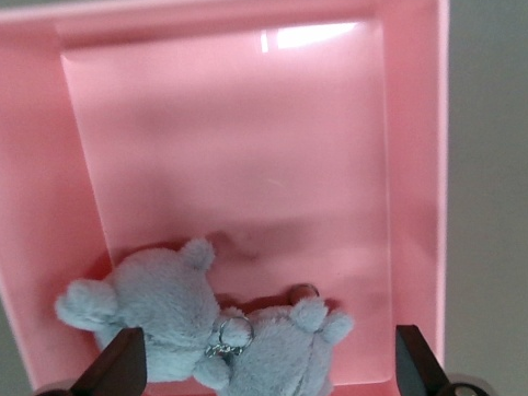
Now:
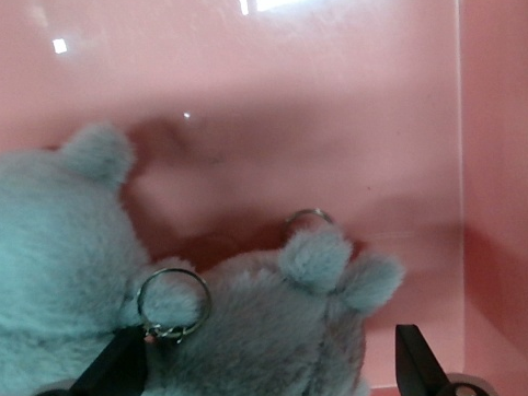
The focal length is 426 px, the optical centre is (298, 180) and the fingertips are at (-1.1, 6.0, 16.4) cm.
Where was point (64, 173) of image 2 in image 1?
[185, 265]
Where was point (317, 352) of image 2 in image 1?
[307, 362]
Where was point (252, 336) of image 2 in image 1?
[276, 352]
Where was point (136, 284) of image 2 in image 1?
[219, 324]
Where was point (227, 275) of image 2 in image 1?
[263, 319]
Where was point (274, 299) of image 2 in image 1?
[287, 334]
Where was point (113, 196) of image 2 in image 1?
[205, 276]
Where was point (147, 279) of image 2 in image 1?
[225, 322]
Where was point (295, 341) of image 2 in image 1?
[296, 356]
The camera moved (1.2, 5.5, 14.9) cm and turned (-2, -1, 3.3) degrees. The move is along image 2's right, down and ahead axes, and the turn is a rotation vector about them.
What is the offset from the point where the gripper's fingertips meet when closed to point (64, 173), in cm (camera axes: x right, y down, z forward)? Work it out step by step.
Match in image 1: (185, 265)
Lens distortion: small
Without the rotation = (185, 265) rotated by (2, 1, -3.3) degrees = (198, 255)
Parallax in x = 198 - 64 = 134 px
Pixels from centre = 198 - 298 = -100 px
Depth = (focal length * move right - pixels from centre * move ahead) / parallax = (426 * 1.2 - (-100) * 14.9) / 134 = (511.2 - (-1490)) / 134 = 2001.2 / 134 = 14.9 cm
Right of the camera = (x - centre x) * depth / focal length = (64 - 298) * 14.9 / 426 = -8.2 cm
Down from the camera = (y - centre y) * depth / focal length = (173 - 180) * 14.9 / 426 = -0.2 cm
From the fingertips = (right, down, depth) - fingertips = (-8.2, -0.2, 14.9) - (-1.1, 6.0, 16.4) = (-7.1, -6.2, -1.5) cm
Would closing now pinch that exact spot? no
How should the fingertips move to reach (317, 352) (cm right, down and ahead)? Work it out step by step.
Match in image 1: (307, 362)
Lens distortion: small
Without the rotation = (307, 362) rotated by (2, 1, -3.3) degrees = (324, 344)
Parallax in y = 344 - 352 = -8 px, too small to triangulate
Estimated depth ~ 14.8 cm
Right of the camera = (x - centre x) * depth / focal length = (317 - 298) * 14.8 / 426 = 0.7 cm
Down from the camera = (y - centre y) * depth / focal length = (352 - 180) * 14.8 / 426 = 6.0 cm
From the fingertips = (right, down, depth) - fingertips = (0.7, 6.0, 14.8) - (-1.1, 6.0, 16.4) = (1.8, 0.0, -1.6) cm
Would closing now pinch that exact spot? yes
